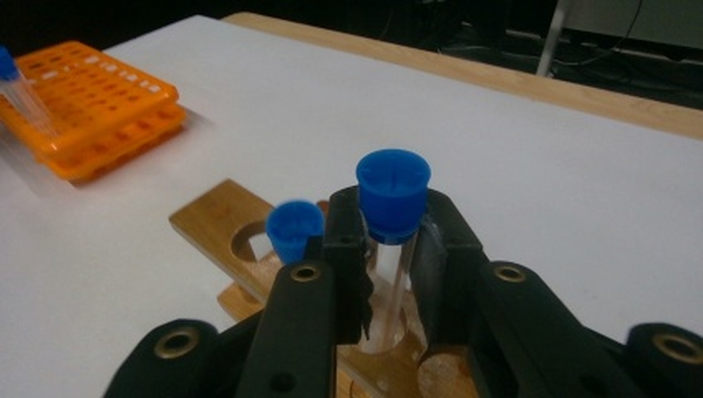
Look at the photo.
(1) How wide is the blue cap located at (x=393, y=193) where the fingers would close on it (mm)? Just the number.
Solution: 14
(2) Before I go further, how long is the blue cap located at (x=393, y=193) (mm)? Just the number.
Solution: 21
